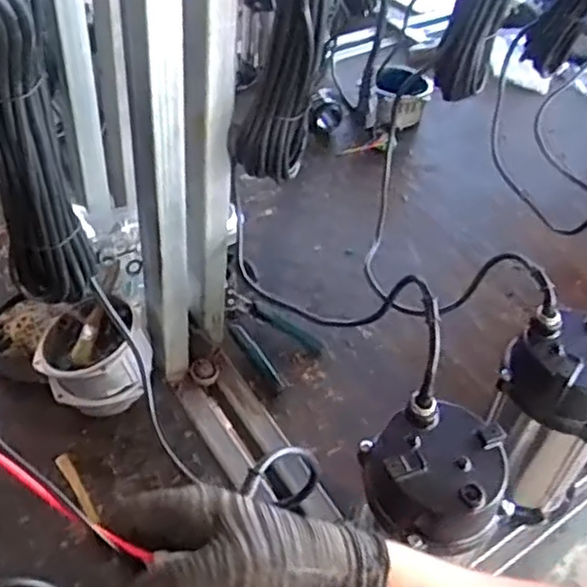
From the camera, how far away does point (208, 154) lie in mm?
716

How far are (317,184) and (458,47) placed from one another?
533 mm

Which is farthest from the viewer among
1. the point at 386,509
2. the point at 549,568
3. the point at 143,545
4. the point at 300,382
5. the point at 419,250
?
the point at 549,568

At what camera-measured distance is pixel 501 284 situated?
1148 mm

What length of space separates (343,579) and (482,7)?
2.117 ft

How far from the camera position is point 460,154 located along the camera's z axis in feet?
4.235

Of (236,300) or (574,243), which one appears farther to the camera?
(574,243)

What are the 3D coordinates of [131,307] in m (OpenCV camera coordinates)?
(-0.207, 0.017, 0.843)

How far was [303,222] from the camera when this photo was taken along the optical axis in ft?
3.987

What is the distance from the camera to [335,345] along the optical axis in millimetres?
1027

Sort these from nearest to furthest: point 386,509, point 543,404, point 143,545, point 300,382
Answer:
point 143,545, point 386,509, point 543,404, point 300,382

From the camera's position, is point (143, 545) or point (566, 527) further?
point (566, 527)

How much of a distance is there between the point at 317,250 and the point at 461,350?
0.291m

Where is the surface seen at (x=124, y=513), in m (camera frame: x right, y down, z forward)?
(-0.104, 0.134, 0.417)

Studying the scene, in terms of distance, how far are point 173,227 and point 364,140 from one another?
0.774 m

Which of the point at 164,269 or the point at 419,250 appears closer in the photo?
the point at 164,269

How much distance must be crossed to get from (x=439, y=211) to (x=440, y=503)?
76.4 cm

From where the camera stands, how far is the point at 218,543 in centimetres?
39.7

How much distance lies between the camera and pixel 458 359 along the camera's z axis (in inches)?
41.77

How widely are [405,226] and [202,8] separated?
0.695 m

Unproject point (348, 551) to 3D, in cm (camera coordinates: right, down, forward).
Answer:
(3.1, 15.5, 42.8)

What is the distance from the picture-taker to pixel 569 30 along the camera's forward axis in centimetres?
95.6

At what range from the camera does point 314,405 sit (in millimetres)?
951
